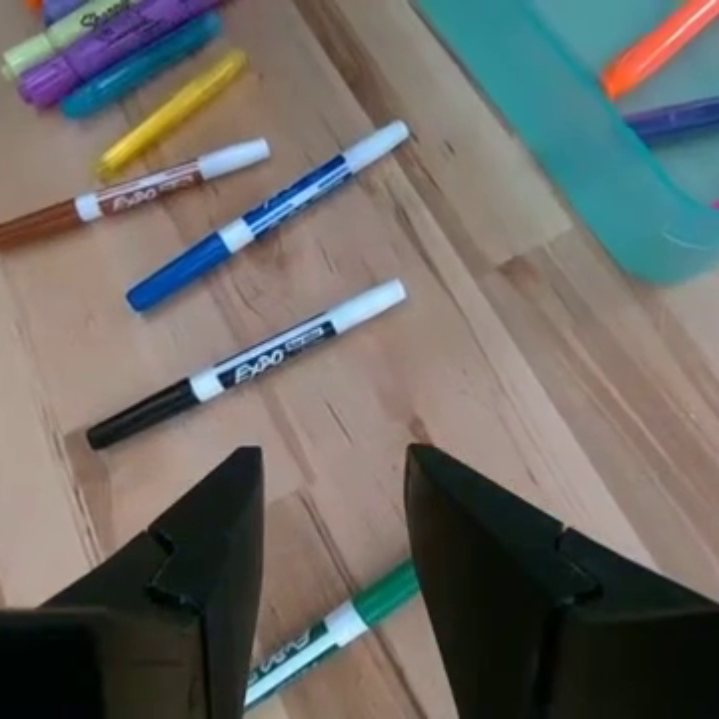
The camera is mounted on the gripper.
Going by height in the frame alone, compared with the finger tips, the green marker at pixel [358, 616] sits lower.
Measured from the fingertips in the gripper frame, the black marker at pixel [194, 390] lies 4.3 cm to the left, 4.3 cm down and 13.4 cm forward.
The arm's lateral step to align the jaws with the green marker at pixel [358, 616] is 1.6 cm to the right.
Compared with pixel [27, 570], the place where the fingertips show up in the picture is higher.
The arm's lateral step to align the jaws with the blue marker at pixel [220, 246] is 3.5 cm to the left.
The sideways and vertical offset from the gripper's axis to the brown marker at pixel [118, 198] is 8.2 cm to the left and 2.2 cm up.
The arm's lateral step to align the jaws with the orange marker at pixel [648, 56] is 13.4 cm to the right.
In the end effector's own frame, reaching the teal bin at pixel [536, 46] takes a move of 7.2 cm to the right, 7.8 cm up and 13.6 cm forward.
